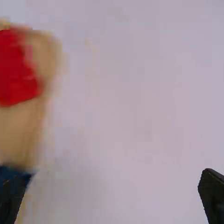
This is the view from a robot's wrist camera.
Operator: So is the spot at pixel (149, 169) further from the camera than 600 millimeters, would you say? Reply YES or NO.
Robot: NO.
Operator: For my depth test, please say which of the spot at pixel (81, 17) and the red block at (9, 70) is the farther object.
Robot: The spot at pixel (81, 17).
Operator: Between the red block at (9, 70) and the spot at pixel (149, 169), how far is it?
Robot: 22.2 centimeters.
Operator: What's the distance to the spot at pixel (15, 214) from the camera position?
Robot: 8.6 centimeters.
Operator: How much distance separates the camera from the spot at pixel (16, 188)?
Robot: 8.7 centimeters.
